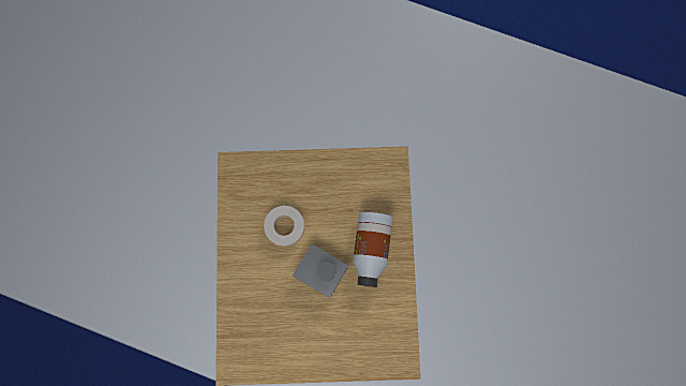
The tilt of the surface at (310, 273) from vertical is 90°.
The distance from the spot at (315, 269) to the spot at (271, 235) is 88mm.
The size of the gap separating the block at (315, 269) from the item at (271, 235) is 22mm.
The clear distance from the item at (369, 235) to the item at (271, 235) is 82mm.
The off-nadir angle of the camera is 10°.
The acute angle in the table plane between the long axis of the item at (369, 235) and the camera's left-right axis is 82°.
